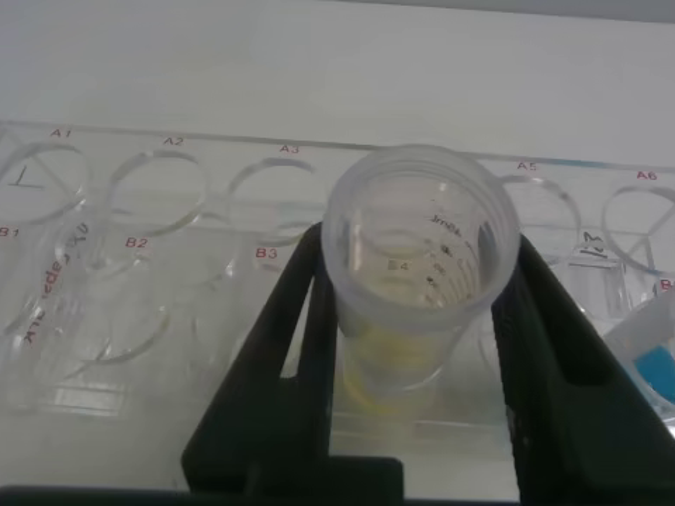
The scene depth at point (69, 432) is 6.9 in.
The scene depth at point (575, 194) is 8.3 in.
The z-distance from the camera to point (163, 93) is 10.3 in.
Point (474, 336) lies at a distance from point (48, 454) of about 6.5 in.
The scene depth at point (194, 111) is 10.0 in.
